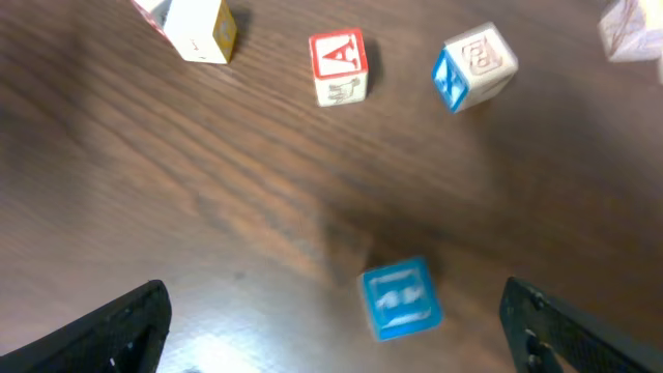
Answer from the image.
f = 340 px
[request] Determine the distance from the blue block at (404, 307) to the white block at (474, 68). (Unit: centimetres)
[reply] 12.7 centimetres.
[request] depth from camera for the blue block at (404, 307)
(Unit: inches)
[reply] 6.0 inches.
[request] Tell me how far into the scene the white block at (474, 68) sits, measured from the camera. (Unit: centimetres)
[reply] 17.7 centimetres.
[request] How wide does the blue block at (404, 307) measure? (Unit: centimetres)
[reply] 3.2 centimetres.
